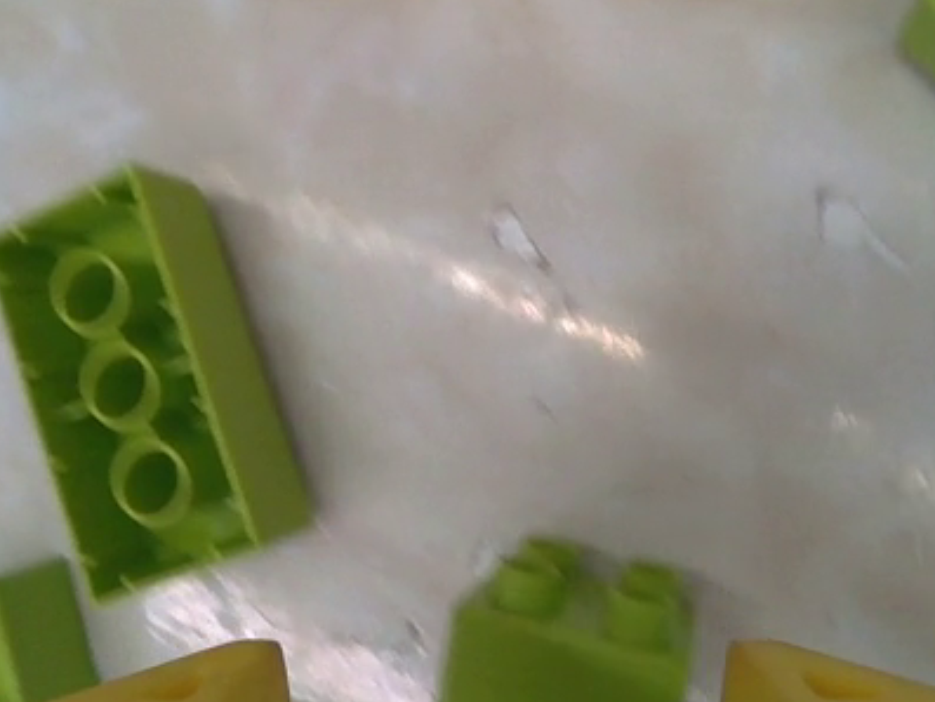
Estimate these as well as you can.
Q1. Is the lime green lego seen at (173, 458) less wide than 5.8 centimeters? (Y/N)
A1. Y.

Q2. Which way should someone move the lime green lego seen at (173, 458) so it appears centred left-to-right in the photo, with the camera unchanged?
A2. right

